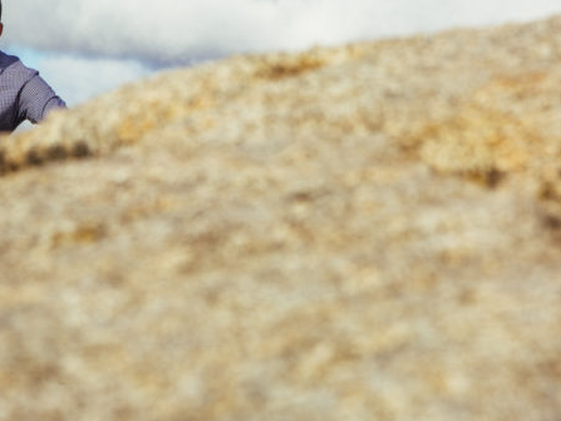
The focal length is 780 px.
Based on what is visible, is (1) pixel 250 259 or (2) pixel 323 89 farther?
(2) pixel 323 89

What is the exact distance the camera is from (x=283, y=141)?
7.46 metres

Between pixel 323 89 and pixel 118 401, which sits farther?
pixel 323 89

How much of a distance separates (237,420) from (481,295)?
1.97 m

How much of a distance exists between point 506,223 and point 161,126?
373cm

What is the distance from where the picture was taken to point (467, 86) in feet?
25.8

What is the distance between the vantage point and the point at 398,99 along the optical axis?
779 centimetres

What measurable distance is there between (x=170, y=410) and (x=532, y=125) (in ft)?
14.5

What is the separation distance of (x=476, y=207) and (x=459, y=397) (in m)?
2.11

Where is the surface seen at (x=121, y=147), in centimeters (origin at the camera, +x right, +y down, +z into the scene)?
(-165, -65, 804)

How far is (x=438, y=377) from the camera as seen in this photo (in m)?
4.89

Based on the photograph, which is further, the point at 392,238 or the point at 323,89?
the point at 323,89

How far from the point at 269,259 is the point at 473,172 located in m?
2.29

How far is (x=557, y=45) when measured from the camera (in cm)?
849

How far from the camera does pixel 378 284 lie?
18.8 ft

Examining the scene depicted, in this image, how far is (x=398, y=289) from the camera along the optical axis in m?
5.68

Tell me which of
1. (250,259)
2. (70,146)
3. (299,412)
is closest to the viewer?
(299,412)

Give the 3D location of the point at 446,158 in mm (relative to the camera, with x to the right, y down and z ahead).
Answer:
(1511, -471, 7174)

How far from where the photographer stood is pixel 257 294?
222 inches

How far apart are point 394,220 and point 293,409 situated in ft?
6.95

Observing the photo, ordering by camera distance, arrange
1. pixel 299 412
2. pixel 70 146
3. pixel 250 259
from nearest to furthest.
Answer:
pixel 299 412 → pixel 250 259 → pixel 70 146

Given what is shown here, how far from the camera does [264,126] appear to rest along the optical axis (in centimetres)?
776

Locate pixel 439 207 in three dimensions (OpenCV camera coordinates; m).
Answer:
(1.31, -0.02, 6.48)
